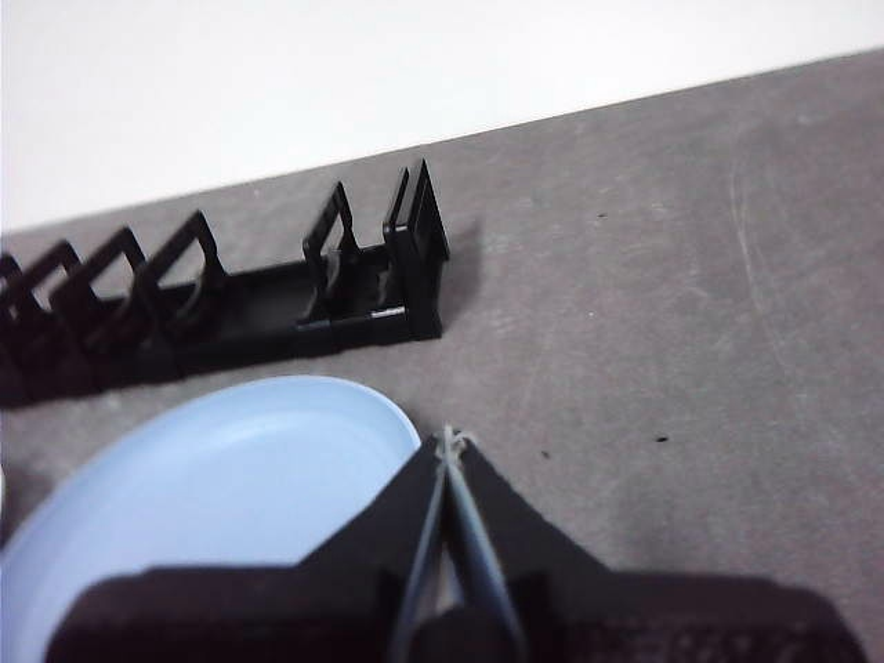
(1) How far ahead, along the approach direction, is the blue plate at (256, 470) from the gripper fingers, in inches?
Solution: 6.6
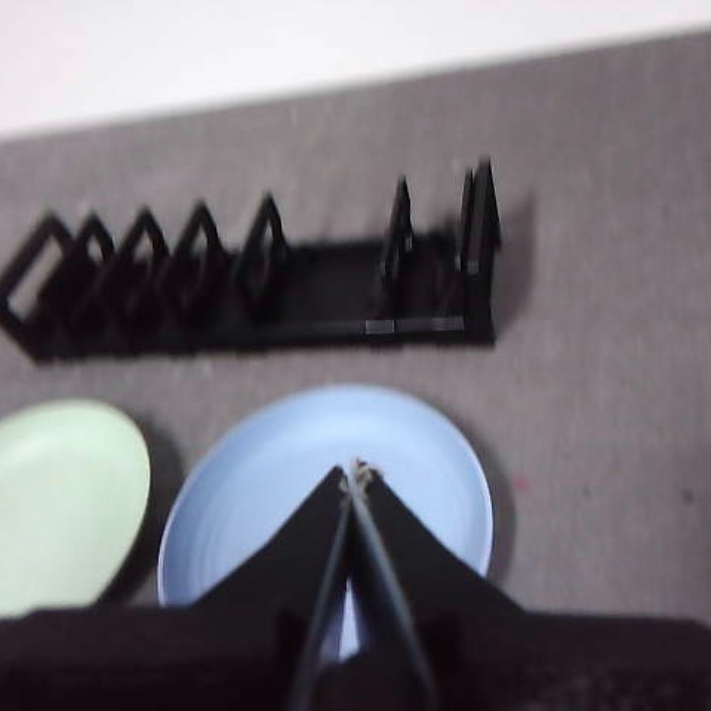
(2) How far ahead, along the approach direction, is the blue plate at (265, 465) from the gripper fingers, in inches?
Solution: 11.2
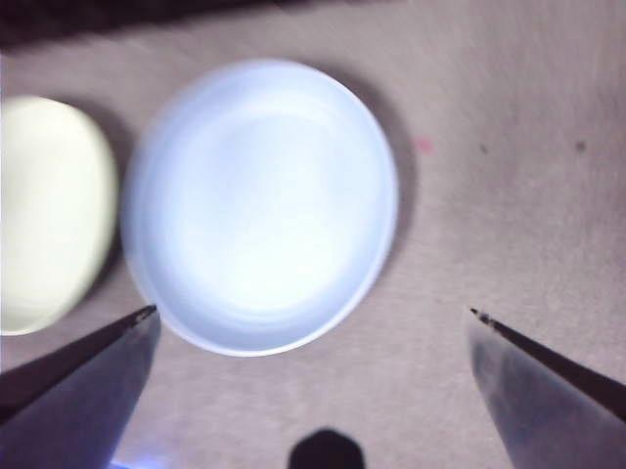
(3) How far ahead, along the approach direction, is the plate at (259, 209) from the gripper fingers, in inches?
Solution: 7.6
